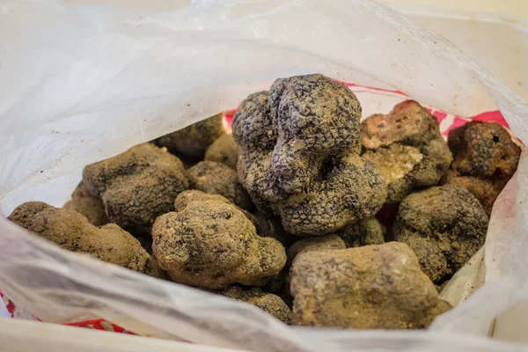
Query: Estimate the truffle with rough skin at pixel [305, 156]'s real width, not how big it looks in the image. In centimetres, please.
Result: It measures about 7.1 centimetres.
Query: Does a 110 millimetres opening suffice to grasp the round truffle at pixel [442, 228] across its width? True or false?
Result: true
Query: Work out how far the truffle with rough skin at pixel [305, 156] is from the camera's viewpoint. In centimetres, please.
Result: Close to 34.2 centimetres.
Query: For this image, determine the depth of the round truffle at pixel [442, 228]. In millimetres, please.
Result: Estimated at 368 millimetres.
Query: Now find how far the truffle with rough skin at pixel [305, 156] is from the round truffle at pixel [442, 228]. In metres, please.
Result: It comes to 0.079 metres.
